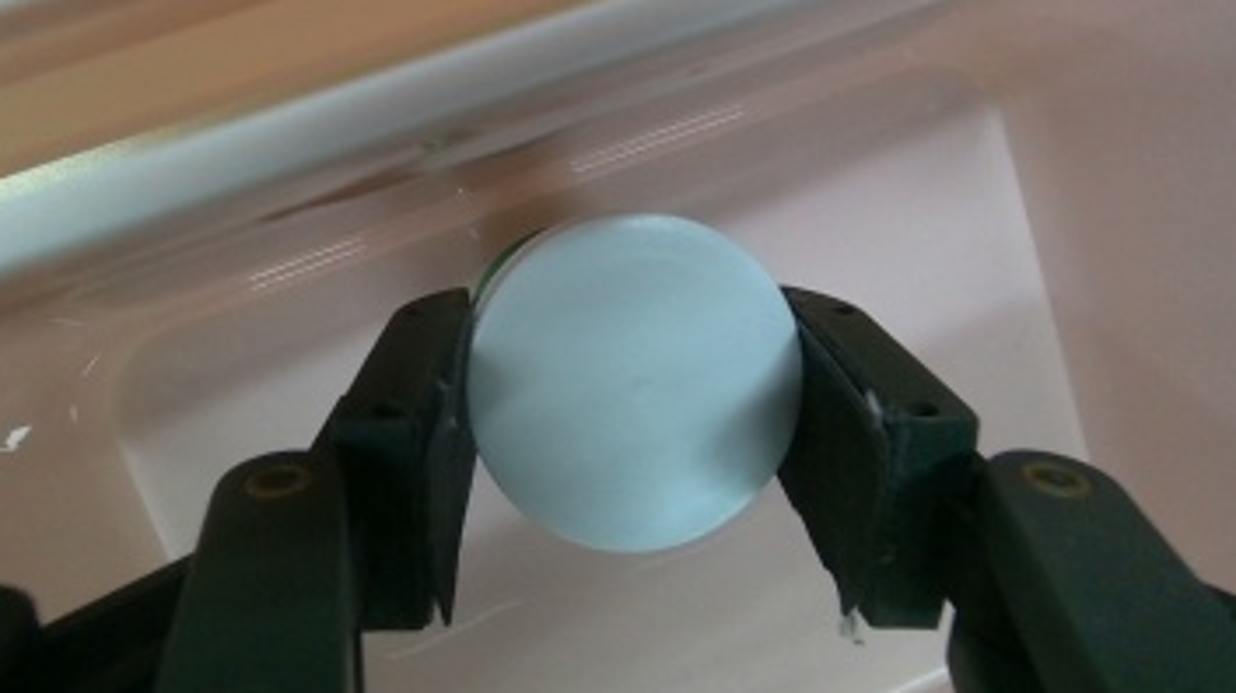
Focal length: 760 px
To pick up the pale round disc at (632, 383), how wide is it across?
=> about 39 mm
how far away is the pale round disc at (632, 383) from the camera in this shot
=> about 89 mm
